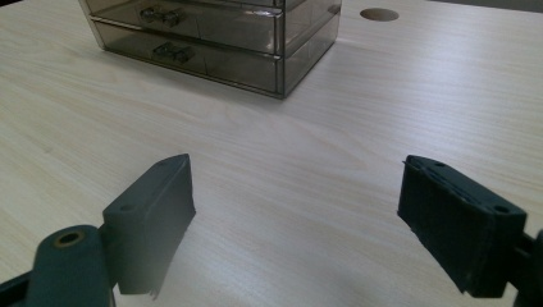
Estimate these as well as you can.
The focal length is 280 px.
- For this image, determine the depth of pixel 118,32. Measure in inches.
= 11.0
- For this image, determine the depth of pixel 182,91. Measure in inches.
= 9.6
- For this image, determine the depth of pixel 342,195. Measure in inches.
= 6.3
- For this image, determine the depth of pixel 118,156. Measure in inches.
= 7.4
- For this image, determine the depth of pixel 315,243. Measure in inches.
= 5.5
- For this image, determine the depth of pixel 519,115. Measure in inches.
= 8.0
